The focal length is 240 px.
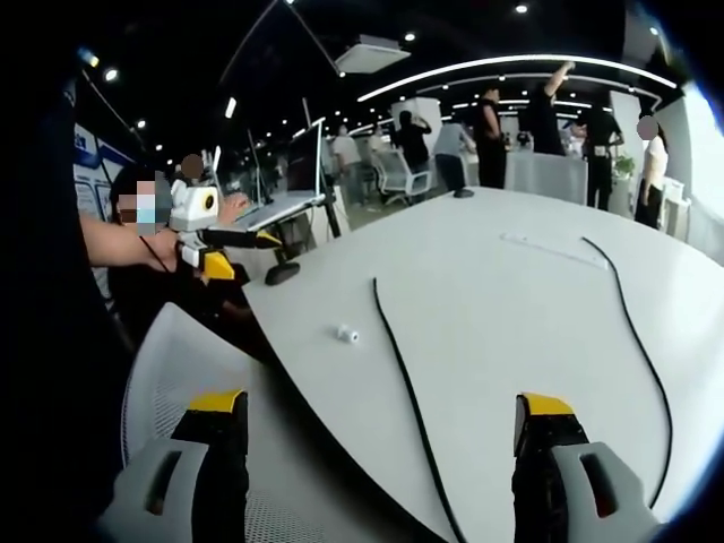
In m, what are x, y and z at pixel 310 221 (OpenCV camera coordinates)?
(-0.561, -0.543, 2.072)

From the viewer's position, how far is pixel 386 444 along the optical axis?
0.673 ft

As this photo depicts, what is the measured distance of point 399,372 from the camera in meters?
0.286

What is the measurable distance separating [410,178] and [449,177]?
861 millimetres

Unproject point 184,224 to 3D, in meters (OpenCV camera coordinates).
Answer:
(-0.266, -0.080, 0.256)

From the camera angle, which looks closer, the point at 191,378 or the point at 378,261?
the point at 191,378

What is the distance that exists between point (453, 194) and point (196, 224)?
42.41 inches

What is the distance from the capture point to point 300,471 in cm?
19.0

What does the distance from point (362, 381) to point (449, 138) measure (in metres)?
3.418

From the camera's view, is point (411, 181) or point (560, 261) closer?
point (560, 261)

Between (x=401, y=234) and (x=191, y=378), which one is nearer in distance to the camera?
(x=191, y=378)

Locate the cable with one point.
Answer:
(405, 375)

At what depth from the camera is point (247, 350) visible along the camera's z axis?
67.8 cm

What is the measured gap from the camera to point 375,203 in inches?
168.78

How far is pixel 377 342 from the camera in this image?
342 mm

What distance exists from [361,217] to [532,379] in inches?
144.58

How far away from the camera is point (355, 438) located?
8.53 inches

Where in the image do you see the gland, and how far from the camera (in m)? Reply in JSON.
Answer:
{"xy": [346, 334], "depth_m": 0.350}

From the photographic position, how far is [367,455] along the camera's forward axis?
0.646ft
